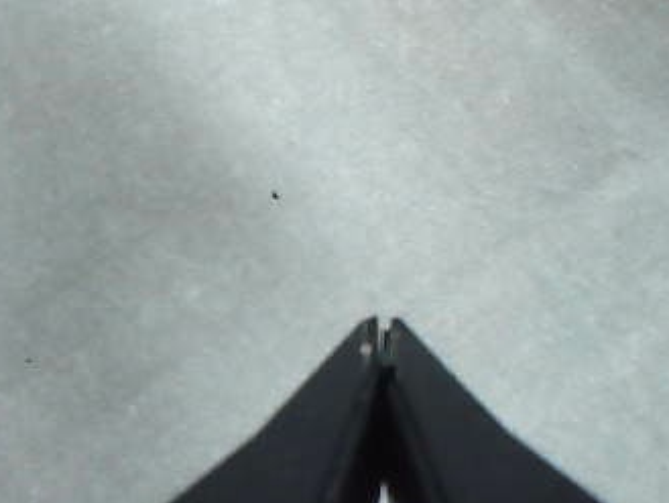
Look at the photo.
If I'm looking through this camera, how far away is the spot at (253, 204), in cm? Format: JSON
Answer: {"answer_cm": 40.6}
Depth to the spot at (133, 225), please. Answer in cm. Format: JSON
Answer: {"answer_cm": 40.1}
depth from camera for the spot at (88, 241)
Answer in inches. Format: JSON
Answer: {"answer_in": 15.7}
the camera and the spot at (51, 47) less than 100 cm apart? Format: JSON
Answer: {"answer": true}
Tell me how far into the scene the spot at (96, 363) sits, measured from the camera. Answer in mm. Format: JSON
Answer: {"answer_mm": 383}
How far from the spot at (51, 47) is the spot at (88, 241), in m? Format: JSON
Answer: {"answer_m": 0.098}
